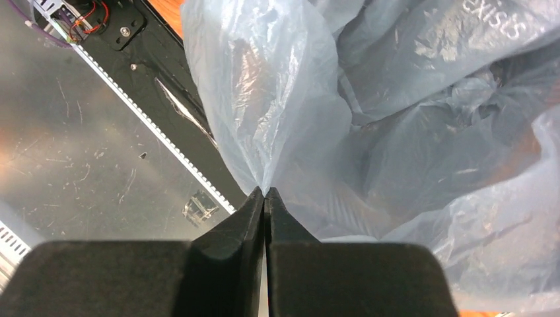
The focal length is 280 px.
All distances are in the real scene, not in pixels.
Pixel (49,88) and pixel (187,96) sit about 23.3 centimeters from each other.
Pixel (175,122) appears at a camera distance of 45.6 centimeters.
The z-distance from the camera to pixel (111,220) is 50.0 centimeters.
The camera is separated from pixel (349,74) by 32.7 centimeters.
The camera sees pixel (49,88) at a depth of 46.1 centimeters.
The real-world distance between pixel (370,140) and pixel (175,122) is approximately 30.3 centimeters.
Of pixel (370,140) and pixel (96,53), the more remote from the camera is pixel (96,53).
Along the camera's viewing axis, pixel (187,96) is 44.8 centimeters out.
